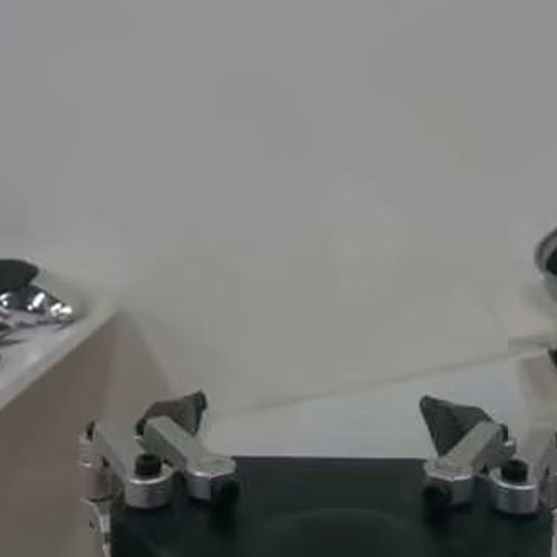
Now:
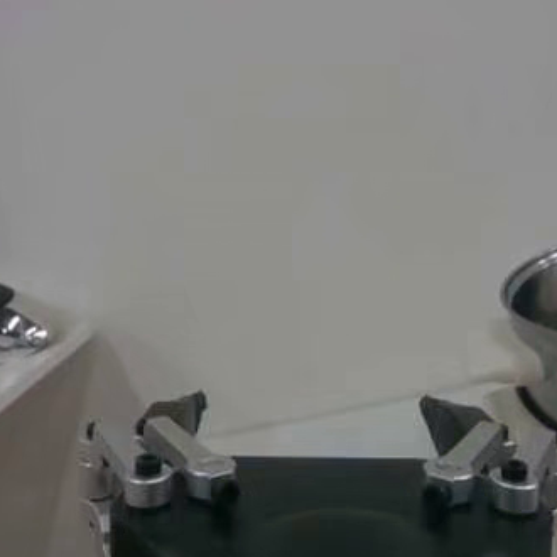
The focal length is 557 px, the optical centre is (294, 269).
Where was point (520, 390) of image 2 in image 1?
[554, 355]
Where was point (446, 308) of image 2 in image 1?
[471, 279]
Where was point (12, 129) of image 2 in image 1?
[32, 105]
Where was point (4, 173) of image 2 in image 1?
[25, 150]
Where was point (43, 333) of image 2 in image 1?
[67, 309]
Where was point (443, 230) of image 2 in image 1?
[467, 200]
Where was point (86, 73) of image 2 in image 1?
[104, 47]
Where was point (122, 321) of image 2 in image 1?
[145, 297]
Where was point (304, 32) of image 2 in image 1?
out of view
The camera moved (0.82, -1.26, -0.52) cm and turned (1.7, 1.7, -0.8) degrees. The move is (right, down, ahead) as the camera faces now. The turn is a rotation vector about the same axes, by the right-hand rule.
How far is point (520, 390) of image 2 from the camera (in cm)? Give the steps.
Same point in image 1: (554, 355)
Lens distortion: small
Corrected for the turn = (554, 355) rotated by (-1.7, -1.7, 0.8) degrees = (534, 374)
Shift in y = 374 - 390 = -16 px
Pixels from centre = 374 - 269 = 105 px
Depth = (focal length * move down - pixels from centre * move ahead) / shift = (557 * (-1.26) - 105 * (-0.52)) / (-16) = (-701.82 - (-54.6)) / (-16) = -647.22 / (-16) = 40.5 cm
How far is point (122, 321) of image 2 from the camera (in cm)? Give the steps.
Same point in image 1: (145, 297)
Lens distortion: small
Corrected for the turn = (145, 297) rotated by (-1.7, -1.7, 0.8) degrees = (126, 312)
Shift in y = 312 - 321 = -9 px, too small to triangulate
Depth ~ 76.4 cm
